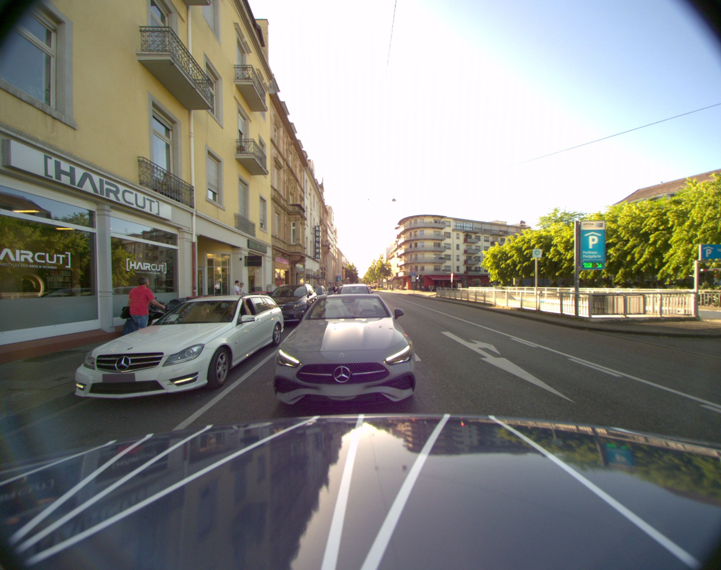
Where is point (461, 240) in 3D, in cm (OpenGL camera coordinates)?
(2579, 1234, -6535)

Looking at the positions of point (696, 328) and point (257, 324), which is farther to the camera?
point (696, 328)

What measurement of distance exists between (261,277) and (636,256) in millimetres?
26657

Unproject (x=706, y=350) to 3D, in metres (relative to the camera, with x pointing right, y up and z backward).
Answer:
(8.66, -1.57, -6.37)

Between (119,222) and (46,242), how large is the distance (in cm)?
547

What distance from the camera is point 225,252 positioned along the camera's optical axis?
45.4ft

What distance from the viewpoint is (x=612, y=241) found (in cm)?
1908

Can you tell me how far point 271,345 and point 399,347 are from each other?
161 inches

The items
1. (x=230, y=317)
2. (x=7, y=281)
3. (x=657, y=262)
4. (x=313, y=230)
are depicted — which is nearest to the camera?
(x=230, y=317)

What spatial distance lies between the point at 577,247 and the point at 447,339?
291 inches

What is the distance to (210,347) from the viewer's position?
3.94 metres

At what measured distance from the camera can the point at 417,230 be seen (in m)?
61.5

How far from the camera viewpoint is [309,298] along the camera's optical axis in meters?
10.8

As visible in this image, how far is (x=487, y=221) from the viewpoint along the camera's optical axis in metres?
67.6

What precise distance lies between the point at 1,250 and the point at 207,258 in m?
7.57

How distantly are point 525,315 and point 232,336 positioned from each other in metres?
13.3

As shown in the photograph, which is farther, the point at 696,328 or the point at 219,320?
the point at 696,328

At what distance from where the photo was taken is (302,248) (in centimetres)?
2472

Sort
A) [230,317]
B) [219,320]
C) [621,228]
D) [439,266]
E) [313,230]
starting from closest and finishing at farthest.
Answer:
1. [230,317]
2. [219,320]
3. [621,228]
4. [313,230]
5. [439,266]

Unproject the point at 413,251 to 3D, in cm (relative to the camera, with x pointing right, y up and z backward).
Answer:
(1267, 886, -6219)

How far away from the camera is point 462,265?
65474 mm

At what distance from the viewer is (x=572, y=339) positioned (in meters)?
7.86

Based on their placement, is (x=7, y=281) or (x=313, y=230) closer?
(x=7, y=281)
